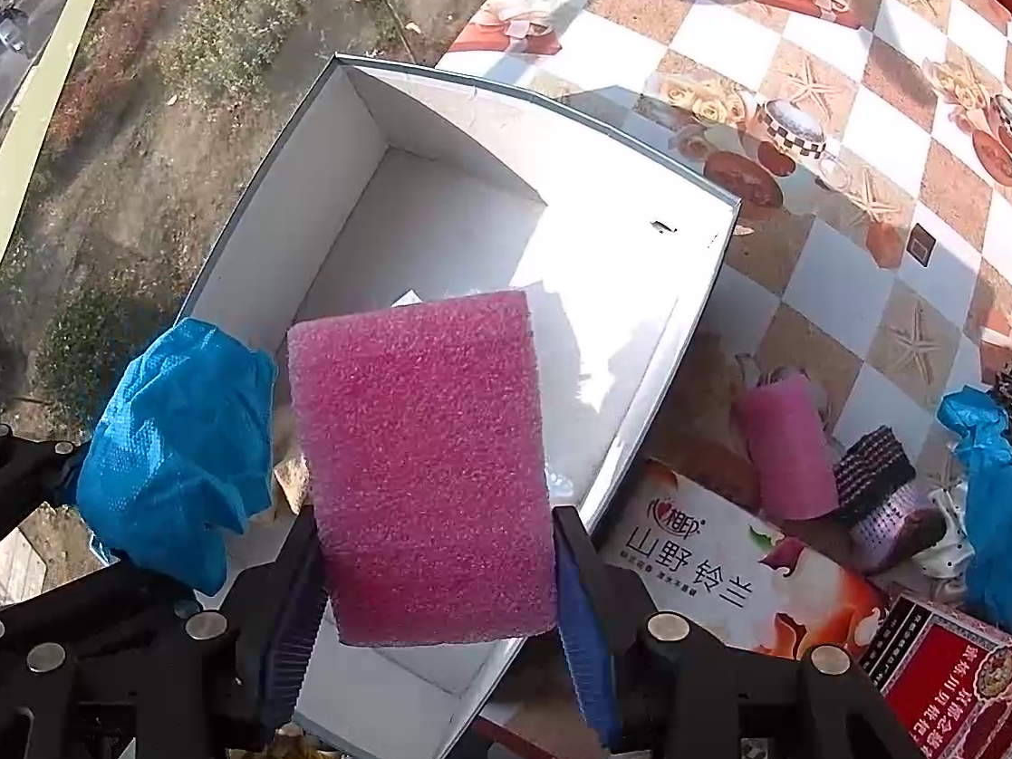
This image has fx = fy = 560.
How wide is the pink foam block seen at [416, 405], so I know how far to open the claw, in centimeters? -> I'd estimate 5 centimeters.
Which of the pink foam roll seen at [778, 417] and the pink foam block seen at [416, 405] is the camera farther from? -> The pink foam roll sits farther back.
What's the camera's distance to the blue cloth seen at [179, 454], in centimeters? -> I'd estimate 14 centimeters.
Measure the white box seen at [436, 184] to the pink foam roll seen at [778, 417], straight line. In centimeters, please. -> Close to 23 centimeters.
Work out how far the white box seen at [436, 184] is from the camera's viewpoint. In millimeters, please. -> Maybe 321 millimeters.
